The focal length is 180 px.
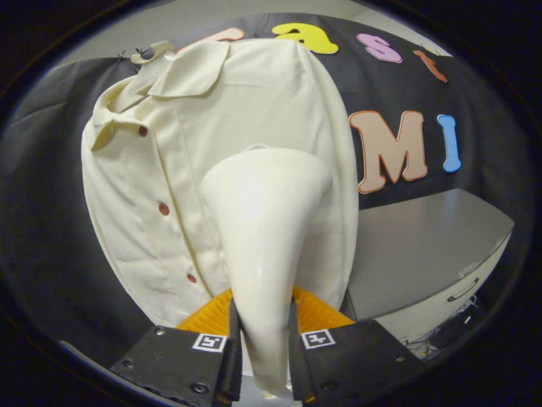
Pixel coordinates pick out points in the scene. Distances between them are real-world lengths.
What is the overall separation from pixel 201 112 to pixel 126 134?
99 mm

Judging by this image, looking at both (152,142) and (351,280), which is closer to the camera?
(152,142)

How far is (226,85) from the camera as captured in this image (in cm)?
14.1

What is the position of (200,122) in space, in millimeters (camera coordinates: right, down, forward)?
(-69, -92, 152)

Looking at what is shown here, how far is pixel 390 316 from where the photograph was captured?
16.3cm

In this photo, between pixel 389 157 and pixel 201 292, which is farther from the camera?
pixel 389 157

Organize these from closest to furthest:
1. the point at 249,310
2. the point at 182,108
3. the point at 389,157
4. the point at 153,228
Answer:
the point at 249,310 → the point at 182,108 → the point at 153,228 → the point at 389,157

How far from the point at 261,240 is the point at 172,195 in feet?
0.391

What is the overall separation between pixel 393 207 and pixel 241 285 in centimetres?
48.1

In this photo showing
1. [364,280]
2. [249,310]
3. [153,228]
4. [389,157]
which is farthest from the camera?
[389,157]

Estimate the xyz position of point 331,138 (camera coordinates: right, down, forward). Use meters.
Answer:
(0.058, -0.072, 0.159)

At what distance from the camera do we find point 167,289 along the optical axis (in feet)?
0.714

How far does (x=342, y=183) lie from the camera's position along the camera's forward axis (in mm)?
169

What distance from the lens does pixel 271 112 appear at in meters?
0.151

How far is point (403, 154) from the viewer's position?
527 mm

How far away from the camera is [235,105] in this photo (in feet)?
0.486

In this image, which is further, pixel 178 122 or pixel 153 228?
pixel 153 228

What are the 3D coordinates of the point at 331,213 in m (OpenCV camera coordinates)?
(0.058, 0.011, 0.167)

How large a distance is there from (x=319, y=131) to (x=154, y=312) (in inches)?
17.54

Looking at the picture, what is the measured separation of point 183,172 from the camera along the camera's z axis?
0.162m

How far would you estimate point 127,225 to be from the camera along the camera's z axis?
0.184 metres

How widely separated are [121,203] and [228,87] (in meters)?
0.203

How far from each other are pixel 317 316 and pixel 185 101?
0.232 m
